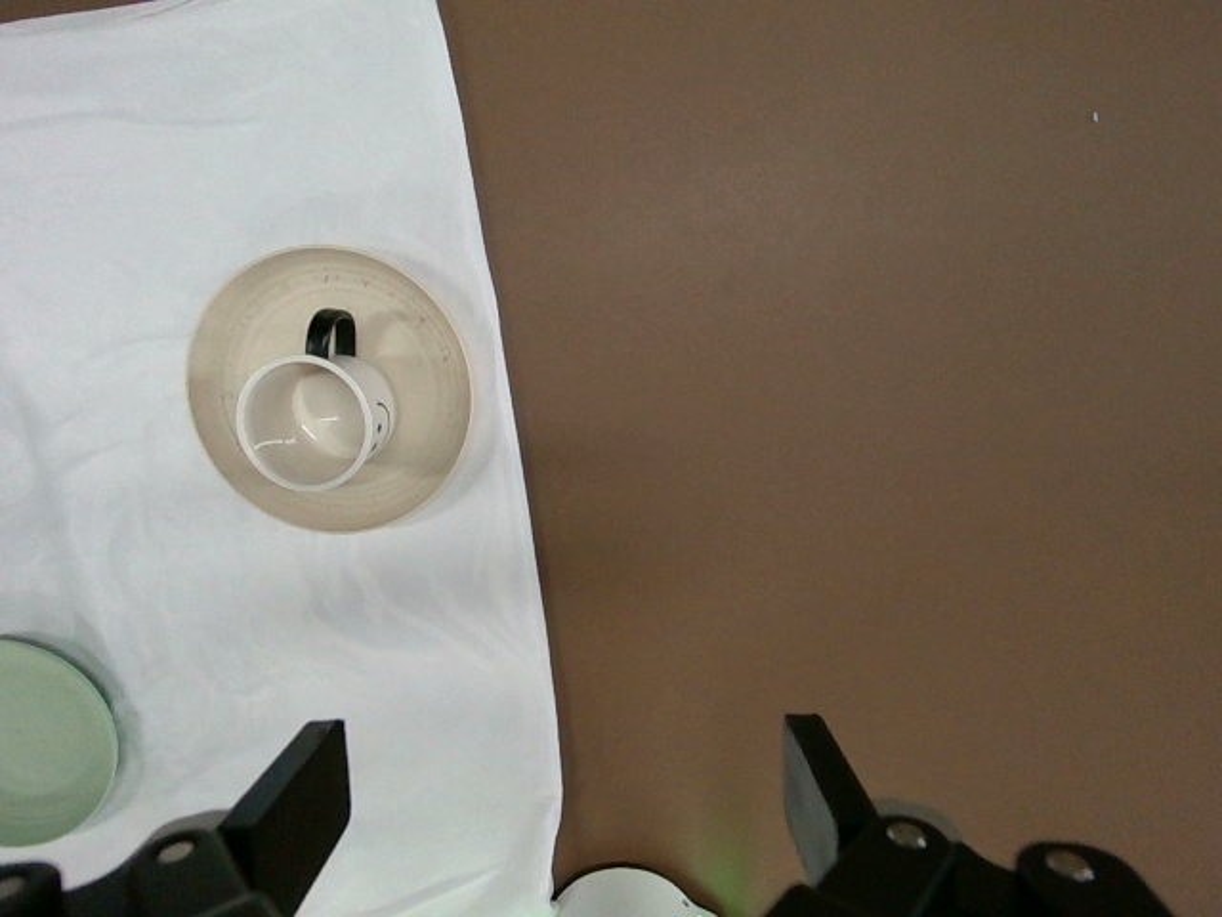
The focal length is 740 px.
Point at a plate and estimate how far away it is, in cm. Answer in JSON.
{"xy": [430, 365], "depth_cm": 58.8}
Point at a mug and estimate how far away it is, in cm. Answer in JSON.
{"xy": [306, 423], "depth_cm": 59.8}
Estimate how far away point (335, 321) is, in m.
0.529
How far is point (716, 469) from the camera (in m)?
0.607
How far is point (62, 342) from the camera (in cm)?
59.4
